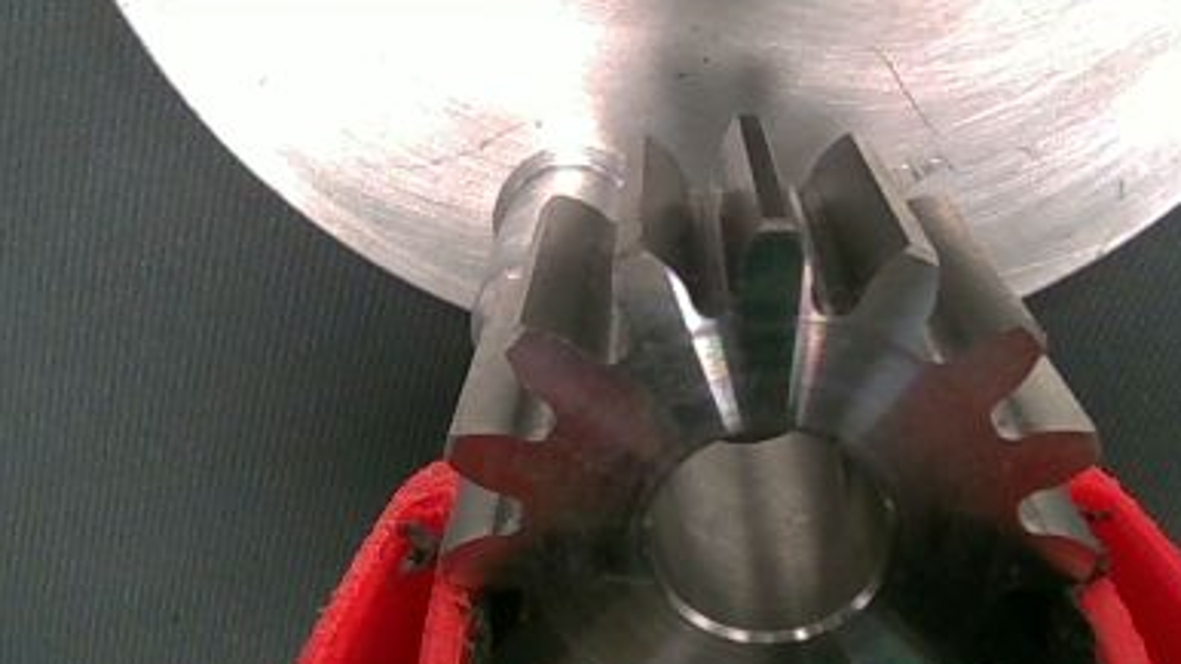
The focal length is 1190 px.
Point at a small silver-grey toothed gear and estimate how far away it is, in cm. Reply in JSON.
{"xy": [769, 442], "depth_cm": 7.4}
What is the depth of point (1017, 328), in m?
0.07
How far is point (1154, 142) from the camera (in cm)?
12.5
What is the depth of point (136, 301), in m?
0.14
